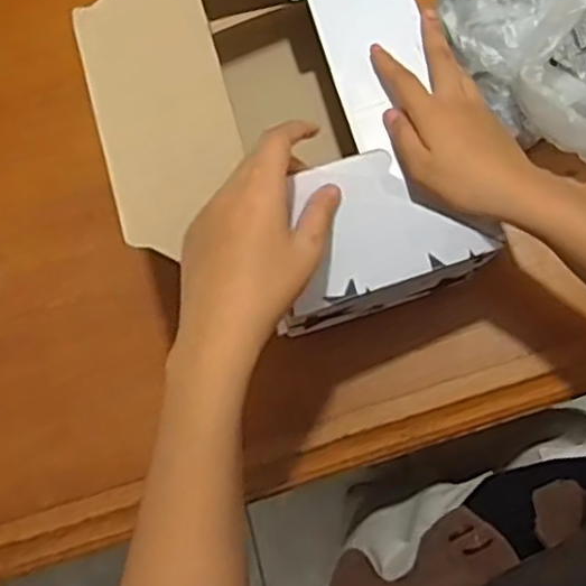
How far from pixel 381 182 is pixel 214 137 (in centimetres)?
11.4

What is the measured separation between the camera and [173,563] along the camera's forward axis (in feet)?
1.244

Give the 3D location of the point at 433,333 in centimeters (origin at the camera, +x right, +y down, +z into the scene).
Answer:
(12.3, 3.4, 66.5)

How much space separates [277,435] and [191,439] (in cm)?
29.1

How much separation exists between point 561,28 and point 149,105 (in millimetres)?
284

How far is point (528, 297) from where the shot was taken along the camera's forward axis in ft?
2.126

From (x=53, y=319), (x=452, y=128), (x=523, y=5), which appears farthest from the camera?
(x=53, y=319)

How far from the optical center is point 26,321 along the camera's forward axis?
634 mm

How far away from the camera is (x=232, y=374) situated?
1.269 feet

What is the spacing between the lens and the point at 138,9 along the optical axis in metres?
0.467

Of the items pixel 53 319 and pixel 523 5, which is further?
pixel 53 319

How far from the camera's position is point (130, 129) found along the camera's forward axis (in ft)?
1.508

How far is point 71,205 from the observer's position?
2.149 ft

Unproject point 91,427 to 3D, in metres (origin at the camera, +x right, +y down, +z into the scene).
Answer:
(-0.149, 0.097, 0.623)

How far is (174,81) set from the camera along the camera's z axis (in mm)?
476

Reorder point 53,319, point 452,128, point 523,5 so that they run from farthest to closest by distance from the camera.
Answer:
point 53,319 → point 523,5 → point 452,128

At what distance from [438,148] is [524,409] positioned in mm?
225

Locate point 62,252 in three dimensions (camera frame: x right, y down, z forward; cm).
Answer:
(-18.5, -3.6, 64.7)

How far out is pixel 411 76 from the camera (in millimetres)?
480

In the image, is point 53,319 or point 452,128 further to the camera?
point 53,319

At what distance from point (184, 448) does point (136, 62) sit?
0.763 ft

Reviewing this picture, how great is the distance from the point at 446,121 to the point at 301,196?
10.4cm
